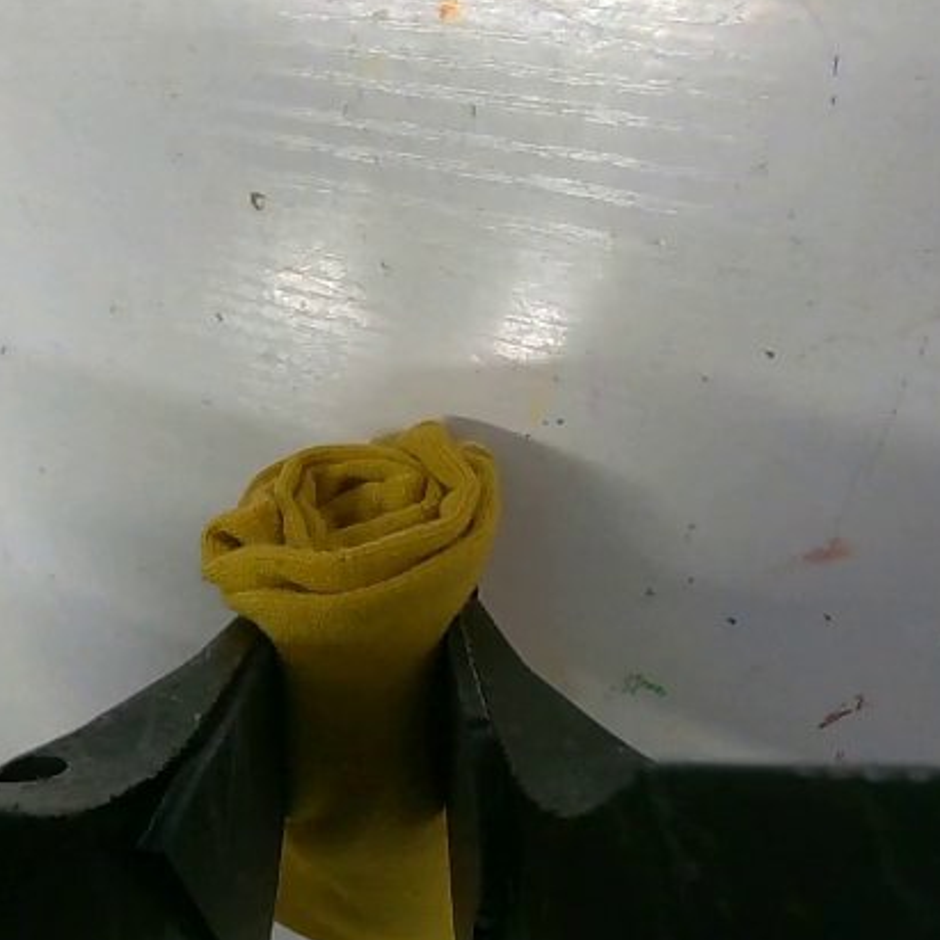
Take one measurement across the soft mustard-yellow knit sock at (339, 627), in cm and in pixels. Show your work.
Actual size ≈ 8.2 cm
Endpoints: (306, 937), (360, 444)
Size in pixels = √((360 - 306)² + (937 - 444)²) = 496 px
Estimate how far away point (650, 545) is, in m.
0.141
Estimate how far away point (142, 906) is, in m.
0.062
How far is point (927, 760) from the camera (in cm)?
13.4
